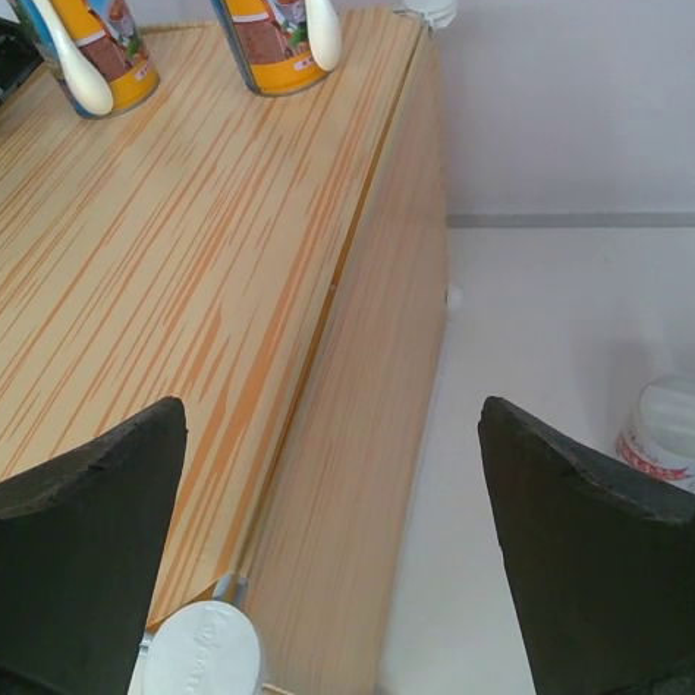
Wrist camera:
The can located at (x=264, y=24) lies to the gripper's left.
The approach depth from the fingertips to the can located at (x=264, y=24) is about twenty-six centimetres.
